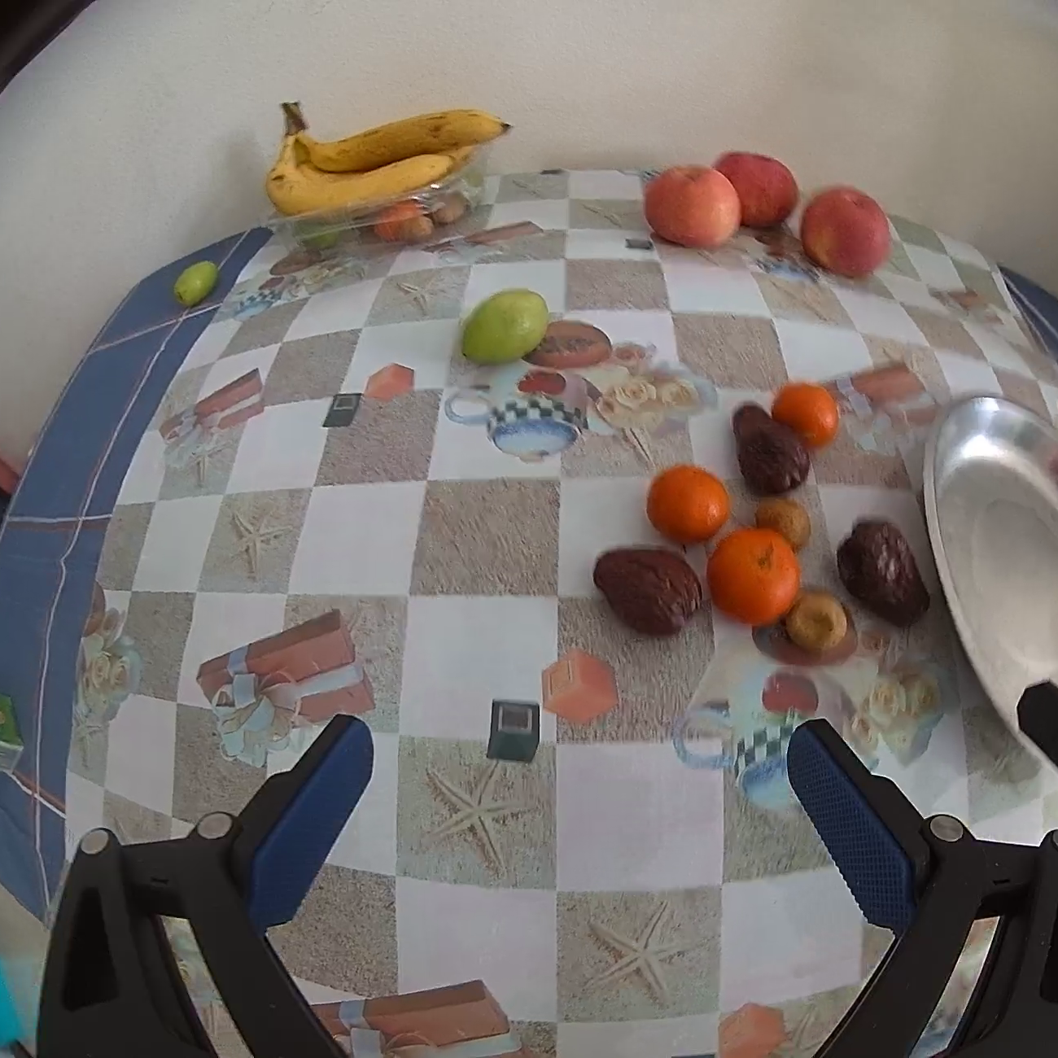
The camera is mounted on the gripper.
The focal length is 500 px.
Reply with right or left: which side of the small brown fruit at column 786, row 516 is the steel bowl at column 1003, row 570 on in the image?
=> right
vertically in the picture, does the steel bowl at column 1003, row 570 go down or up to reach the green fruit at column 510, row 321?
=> up
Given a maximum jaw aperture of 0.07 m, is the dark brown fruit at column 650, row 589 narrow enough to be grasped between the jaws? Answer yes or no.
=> yes
